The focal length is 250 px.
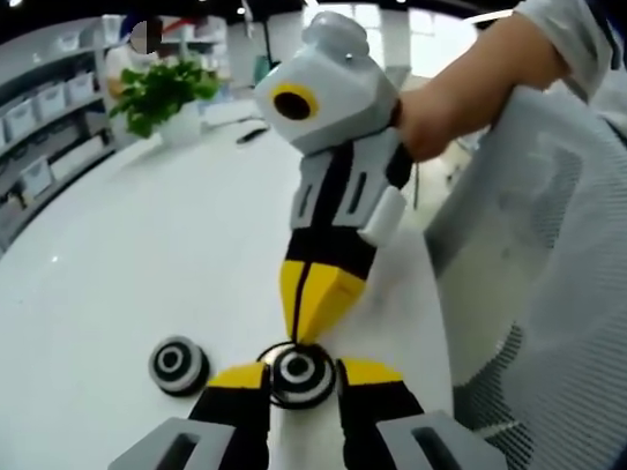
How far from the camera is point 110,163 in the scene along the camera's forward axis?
733mm

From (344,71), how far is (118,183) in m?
0.65

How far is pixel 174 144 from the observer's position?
650mm

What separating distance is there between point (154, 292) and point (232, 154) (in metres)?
0.38

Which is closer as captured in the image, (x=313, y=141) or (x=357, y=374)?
(x=357, y=374)

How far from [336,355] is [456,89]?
0.752 feet

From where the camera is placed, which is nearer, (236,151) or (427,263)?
(427,263)

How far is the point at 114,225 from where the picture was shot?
1.018 feet

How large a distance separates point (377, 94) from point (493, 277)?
0.566ft

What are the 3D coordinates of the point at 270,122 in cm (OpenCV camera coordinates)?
(-2.7, -7.4, 14.9)

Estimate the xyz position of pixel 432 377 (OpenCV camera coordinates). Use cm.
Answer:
(8.1, 9.2, 13.0)

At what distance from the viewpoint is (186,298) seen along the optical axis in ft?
0.63

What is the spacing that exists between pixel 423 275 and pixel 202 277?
202 mm

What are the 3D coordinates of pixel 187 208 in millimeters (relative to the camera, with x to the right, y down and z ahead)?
(-180, -40, 321)

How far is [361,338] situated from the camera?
0.16m

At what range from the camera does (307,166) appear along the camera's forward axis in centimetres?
17.6

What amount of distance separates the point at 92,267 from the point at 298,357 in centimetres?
30.9

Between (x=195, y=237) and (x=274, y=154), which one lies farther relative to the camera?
(x=274, y=154)

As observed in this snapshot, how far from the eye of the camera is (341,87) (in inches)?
4.42

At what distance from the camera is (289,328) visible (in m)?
0.13

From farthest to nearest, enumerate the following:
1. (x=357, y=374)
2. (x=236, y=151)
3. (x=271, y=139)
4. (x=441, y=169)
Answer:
(x=441, y=169), (x=271, y=139), (x=236, y=151), (x=357, y=374)

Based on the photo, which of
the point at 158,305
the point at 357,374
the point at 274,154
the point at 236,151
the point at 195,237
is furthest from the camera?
the point at 236,151

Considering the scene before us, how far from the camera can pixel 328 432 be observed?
0.11m
